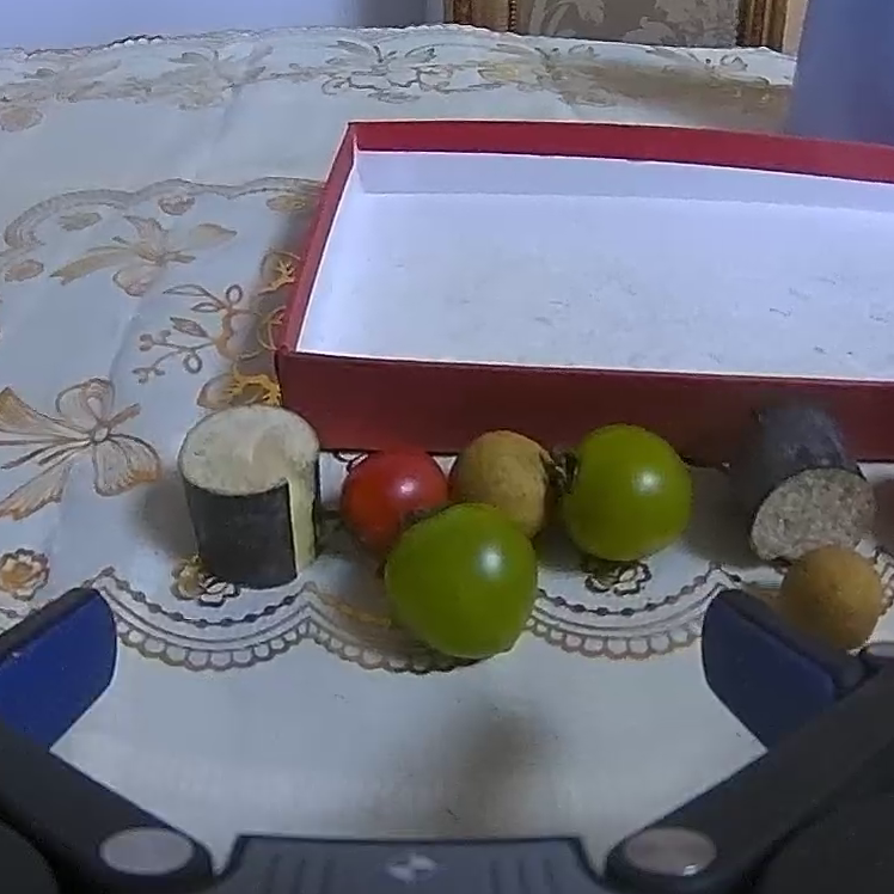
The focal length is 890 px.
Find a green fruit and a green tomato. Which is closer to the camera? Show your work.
Green fruit: pixel (630, 494), depth ≈ 21.2 cm
Green tomato: pixel (458, 575), depth ≈ 19.1 cm
Comparison: 19.1 < 21.2
Closer to the camera: green tomato
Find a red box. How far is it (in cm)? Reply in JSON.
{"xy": [544, 279], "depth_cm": 34.1}
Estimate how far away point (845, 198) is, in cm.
39.3
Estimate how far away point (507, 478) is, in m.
0.221
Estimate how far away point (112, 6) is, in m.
0.894
